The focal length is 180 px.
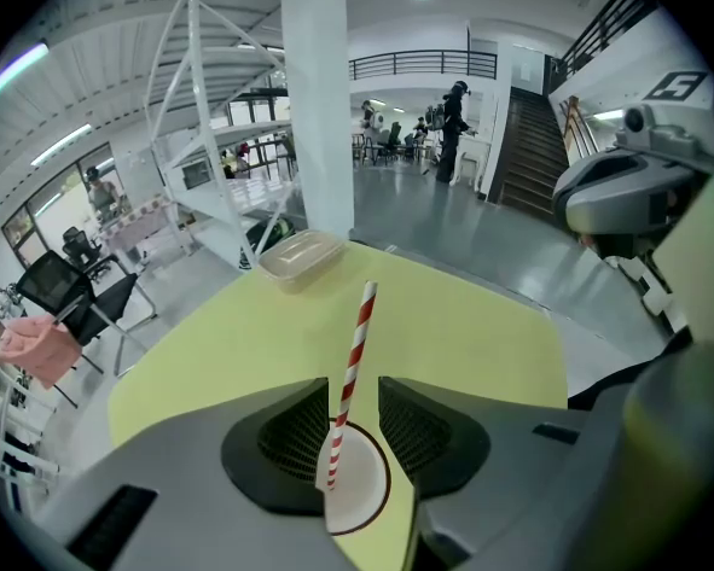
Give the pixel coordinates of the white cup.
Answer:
[365, 495]

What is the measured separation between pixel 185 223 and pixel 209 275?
4.103 ft

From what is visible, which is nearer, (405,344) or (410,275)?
(405,344)

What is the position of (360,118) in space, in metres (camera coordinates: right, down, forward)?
(0.122, -4.162, 3.619)

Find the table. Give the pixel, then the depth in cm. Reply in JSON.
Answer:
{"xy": [475, 328], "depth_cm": 26.1}

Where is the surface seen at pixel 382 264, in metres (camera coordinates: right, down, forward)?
(0.054, -0.043, 0.381)

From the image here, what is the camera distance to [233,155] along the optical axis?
396.5 cm

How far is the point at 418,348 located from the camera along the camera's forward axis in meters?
0.244

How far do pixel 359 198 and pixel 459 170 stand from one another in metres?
1.754

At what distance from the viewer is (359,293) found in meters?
0.321

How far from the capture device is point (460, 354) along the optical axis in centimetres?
23.2

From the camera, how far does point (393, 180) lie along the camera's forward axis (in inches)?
96.75

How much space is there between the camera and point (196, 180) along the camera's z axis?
10.634 ft

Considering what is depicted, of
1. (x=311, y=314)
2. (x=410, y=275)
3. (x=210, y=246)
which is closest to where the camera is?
(x=311, y=314)

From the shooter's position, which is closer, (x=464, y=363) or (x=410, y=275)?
(x=464, y=363)

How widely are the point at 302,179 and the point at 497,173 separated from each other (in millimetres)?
2275

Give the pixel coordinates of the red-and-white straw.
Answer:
(357, 348)

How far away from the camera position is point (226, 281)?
4.548ft

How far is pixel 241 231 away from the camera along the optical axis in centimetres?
82.6

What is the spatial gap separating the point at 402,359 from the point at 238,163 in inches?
251.22
